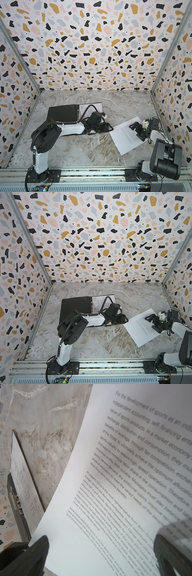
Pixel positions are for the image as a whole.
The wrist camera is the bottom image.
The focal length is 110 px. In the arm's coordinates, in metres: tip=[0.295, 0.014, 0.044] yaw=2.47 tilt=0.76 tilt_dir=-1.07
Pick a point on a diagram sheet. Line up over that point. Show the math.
Diagram sheet: pixel (23, 486)
Going straight down, the gripper lands at: (120, 522)
Gap right in the picture: about -0.362 m
Gap up in the picture: about -0.025 m (measured parallel to the ground, though from here the point appears above the landing spot)
Picture right, in the arm's axes = (cos(yaw), sin(yaw)) = (cos(2.47), sin(2.47)) = (-0.783, 0.622)
Picture up, in the arm's axes = (-sin(yaw), cos(yaw)) = (-0.622, -0.783)
Move = gap right * picture right + gap up * picture up = -0.362 * (-0.783, 0.622) + (-0.025) * (-0.622, -0.783) = (0.299, -0.206) m
Goal = tip + move = (0.295, 0.014) + (0.299, -0.206) = (0.594, -0.192) m
Distance to move = sqrt(0.299^2 + (-0.206)^2) = 0.363 m
Lined up before the move (within 0.02 m)? 0.363 >= 0.02, so no
